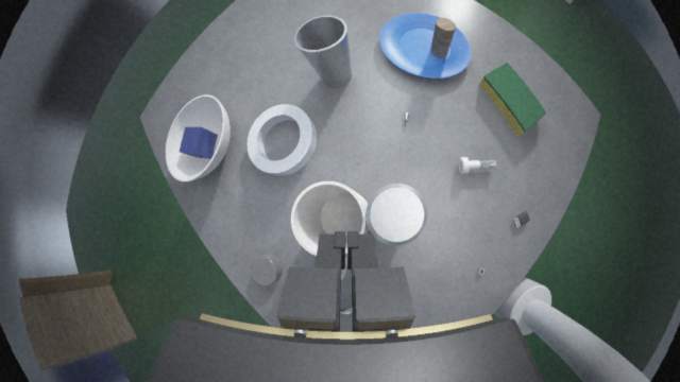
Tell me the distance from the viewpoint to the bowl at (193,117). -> approx. 37.1 cm
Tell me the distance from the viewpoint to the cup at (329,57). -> approx. 25.7 cm
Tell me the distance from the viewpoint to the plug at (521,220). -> approx. 26.2 cm
